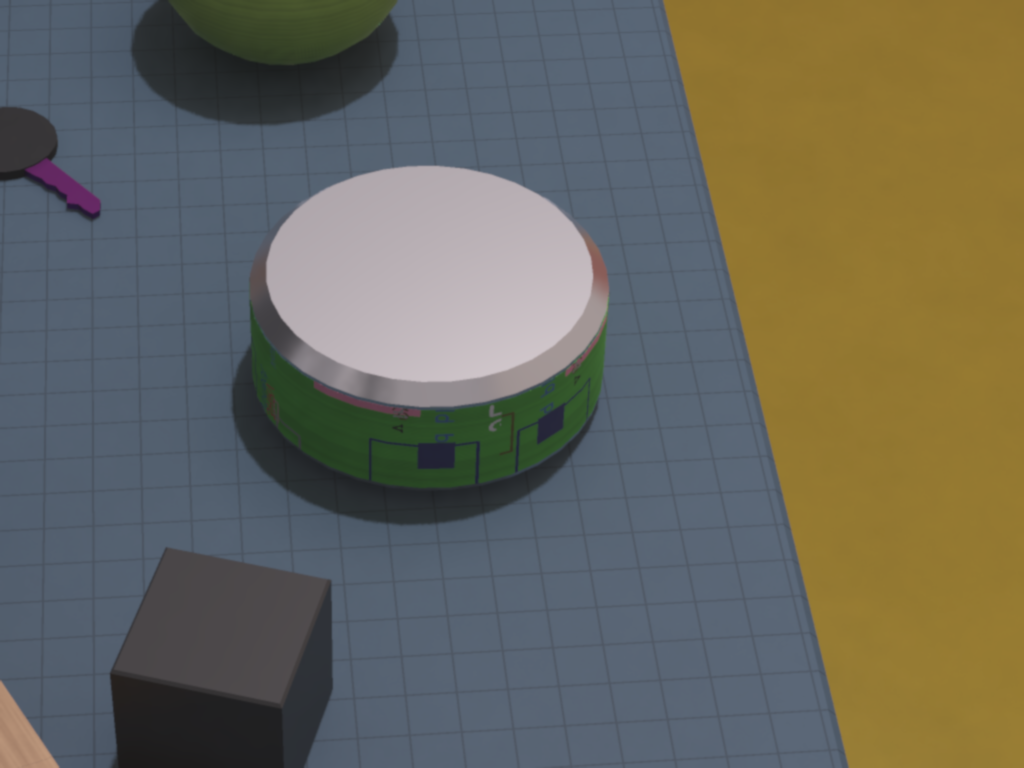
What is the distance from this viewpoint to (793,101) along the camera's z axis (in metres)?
2.08

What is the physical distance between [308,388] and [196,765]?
3.99 inches

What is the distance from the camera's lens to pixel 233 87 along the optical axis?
0.79 m

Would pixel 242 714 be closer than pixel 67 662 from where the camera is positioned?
Yes

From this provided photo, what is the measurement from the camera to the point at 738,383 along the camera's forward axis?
28.06 inches

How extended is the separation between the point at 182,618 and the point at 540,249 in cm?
14.2

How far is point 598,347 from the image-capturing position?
0.68 meters

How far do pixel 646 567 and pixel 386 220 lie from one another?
4.18 inches

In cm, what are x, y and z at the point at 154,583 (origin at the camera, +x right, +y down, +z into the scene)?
(-7.5, 4.2, 60.9)

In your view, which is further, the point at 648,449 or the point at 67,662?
the point at 648,449

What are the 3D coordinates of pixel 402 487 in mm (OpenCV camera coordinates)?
(-25, 24, 677)

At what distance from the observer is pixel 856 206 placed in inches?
78.55

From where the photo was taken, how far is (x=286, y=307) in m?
0.68

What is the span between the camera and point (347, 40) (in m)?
0.78

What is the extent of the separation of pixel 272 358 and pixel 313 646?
9.2 centimetres

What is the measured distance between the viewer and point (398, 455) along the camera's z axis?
670mm

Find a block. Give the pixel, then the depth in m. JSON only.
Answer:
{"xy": [223, 666], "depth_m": 0.593}

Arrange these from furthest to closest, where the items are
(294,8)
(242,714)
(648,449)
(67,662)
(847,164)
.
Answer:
(847,164), (294,8), (648,449), (67,662), (242,714)
